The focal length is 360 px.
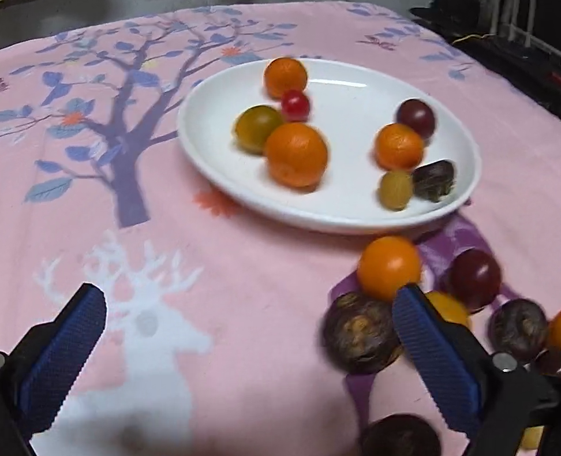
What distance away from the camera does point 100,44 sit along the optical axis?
443 millimetres

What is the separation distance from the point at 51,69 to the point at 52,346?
0.46 m

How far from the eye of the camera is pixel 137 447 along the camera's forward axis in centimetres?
13.4

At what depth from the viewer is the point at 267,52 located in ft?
1.44

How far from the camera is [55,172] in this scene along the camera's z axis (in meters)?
0.25

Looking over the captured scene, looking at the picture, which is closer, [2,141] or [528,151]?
[2,141]

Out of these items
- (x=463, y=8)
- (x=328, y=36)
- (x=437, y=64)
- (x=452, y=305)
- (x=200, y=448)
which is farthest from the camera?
(x=463, y=8)

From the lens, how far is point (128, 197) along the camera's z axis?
24.2cm

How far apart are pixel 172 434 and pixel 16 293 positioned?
0.13m

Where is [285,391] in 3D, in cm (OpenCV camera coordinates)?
(0.4, 8.2, 16.5)

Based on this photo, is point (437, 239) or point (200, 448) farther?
point (437, 239)

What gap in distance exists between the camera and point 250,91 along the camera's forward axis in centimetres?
33.5

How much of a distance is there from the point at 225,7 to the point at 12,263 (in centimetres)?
58.7

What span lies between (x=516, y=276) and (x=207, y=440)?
0.23 m

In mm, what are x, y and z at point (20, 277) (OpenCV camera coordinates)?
(-166, 37, 183)

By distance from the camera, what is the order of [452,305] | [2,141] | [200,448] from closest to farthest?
1. [200,448]
2. [452,305]
3. [2,141]

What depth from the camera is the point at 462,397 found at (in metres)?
0.07

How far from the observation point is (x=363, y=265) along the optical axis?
197mm

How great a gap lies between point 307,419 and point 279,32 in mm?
543

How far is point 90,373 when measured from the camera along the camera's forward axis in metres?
0.15

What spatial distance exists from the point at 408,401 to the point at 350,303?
0.210ft

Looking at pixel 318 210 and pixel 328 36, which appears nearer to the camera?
pixel 318 210

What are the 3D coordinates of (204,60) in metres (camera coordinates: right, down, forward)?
(-0.096, -0.213, 0.410)
